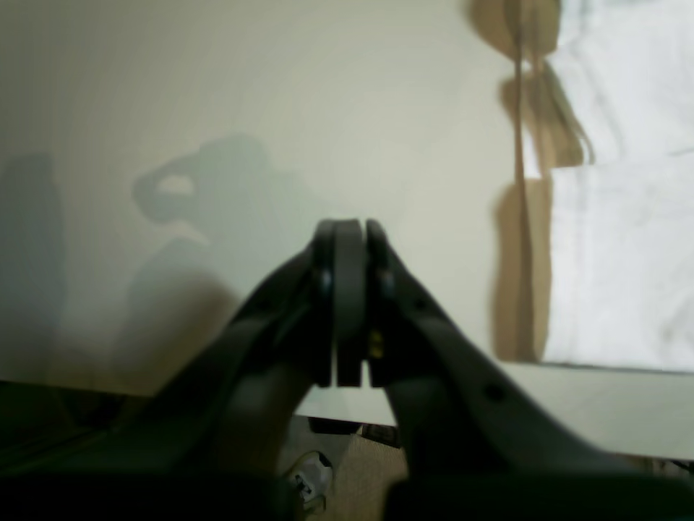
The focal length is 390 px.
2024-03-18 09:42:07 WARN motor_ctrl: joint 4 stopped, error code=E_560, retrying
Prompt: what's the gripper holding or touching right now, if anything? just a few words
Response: nothing, it looks empty

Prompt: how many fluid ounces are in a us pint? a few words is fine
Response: 16 fluid ounces

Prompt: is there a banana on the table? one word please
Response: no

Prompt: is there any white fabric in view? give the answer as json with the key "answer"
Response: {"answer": "yes"}

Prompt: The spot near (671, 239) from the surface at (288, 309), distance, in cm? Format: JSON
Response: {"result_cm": 17.1}

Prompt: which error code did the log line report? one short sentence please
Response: the log line reported error code E_560.

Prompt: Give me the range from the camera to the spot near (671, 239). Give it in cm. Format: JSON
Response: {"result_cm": 16.5}

